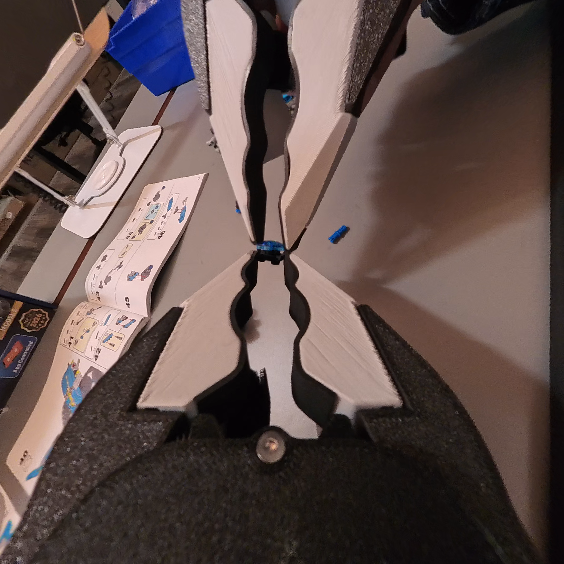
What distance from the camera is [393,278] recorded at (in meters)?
0.17

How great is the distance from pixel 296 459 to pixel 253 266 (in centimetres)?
8.4

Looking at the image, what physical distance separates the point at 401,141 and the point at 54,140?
8.566ft

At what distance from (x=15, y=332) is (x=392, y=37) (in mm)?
464

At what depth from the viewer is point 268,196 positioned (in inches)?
10.00

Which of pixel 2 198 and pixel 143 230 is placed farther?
pixel 2 198

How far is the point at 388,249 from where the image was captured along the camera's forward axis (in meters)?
0.18

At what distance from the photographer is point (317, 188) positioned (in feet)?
0.37

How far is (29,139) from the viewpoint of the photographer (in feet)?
0.98

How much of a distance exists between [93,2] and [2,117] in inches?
7.30

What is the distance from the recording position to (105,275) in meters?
0.30

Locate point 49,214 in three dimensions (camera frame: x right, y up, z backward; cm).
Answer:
(-237.0, 69.1, -257.3)

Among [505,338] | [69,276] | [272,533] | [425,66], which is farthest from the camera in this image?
[69,276]

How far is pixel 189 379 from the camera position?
68mm

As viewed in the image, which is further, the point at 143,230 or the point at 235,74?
the point at 143,230

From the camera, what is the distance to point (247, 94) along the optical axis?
0.11 metres

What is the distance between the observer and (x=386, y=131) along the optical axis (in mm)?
218

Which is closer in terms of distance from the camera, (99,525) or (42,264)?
(99,525)

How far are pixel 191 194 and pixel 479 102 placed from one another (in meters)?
0.28

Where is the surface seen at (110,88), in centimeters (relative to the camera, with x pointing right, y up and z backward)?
(-212.1, 239.6, -312.6)

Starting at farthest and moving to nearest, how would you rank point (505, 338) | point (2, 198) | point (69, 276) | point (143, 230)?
1. point (2, 198)
2. point (69, 276)
3. point (143, 230)
4. point (505, 338)

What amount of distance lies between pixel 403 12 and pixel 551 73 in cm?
17.0

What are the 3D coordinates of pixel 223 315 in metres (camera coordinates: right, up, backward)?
(-0.020, -0.011, -0.089)
